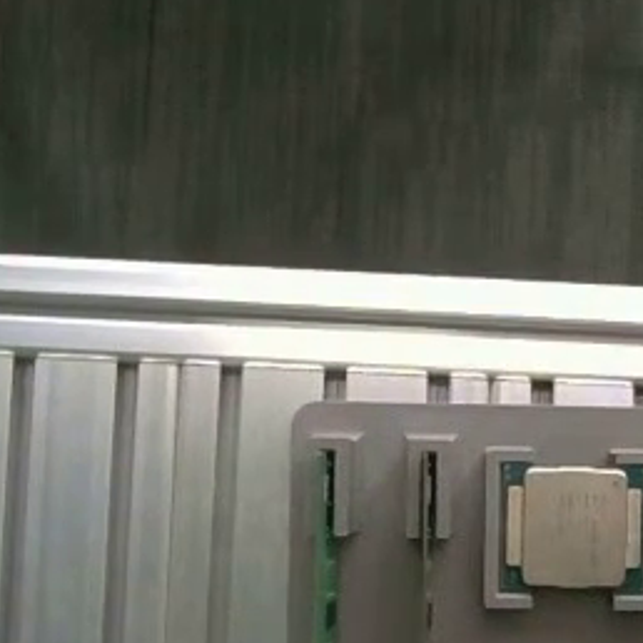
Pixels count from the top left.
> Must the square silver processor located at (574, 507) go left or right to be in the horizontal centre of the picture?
left
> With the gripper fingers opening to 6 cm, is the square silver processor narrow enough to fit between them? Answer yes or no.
Yes
